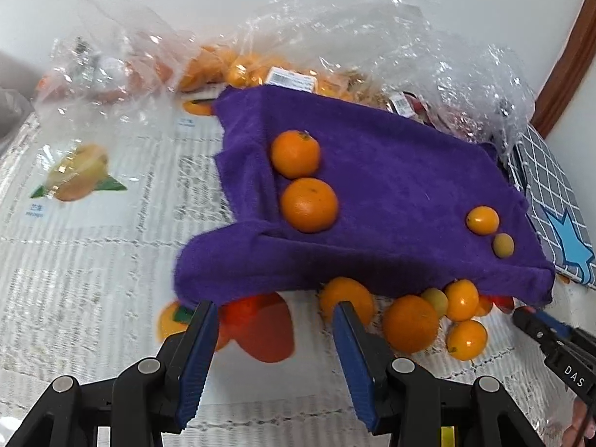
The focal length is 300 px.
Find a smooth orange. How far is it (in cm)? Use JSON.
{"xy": [342, 288], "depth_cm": 17.9}
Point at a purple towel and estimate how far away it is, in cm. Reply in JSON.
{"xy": [407, 184], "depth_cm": 29.6}
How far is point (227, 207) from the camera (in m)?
0.230
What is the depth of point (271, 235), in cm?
18.0
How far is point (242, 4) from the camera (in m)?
0.321
